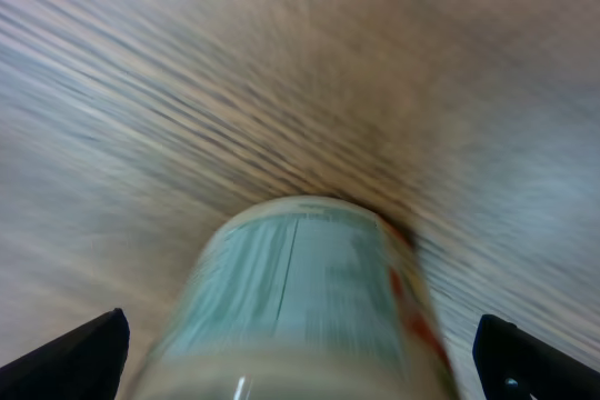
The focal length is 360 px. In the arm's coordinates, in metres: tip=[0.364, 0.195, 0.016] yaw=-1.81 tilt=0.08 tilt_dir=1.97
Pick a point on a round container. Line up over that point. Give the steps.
Round container: pixel (302, 323)
Where the gripper would land: (305, 272)
Gap right in the image: about 0.003 m
Gap up in the image: about 0.023 m (as if seen from straight overhead; perspective puts the point's pixel below the landing spot)
Image right, in the arm's axes = (cos(yaw), sin(yaw)) = (cos(-1.81), sin(-1.81)) = (-0.237, -0.972)
Image up, in the arm's axes = (-sin(yaw), cos(yaw)) = (0.972, -0.237)
Move = gap right * image right + gap up * image up = 0.003 * (-0.237, -0.972) + 0.023 * (0.972, -0.237) = (0.022, -0.008) m
Goal = tip + move = (0.364, 0.195) + (0.022, -0.008) = (0.386, 0.187) m
Distance to move = sqrt(0.022^2 + (-0.008)^2) = 0.023 m
Lined up before the move (within 0.02 m)? 0.023 >= 0.02, so no
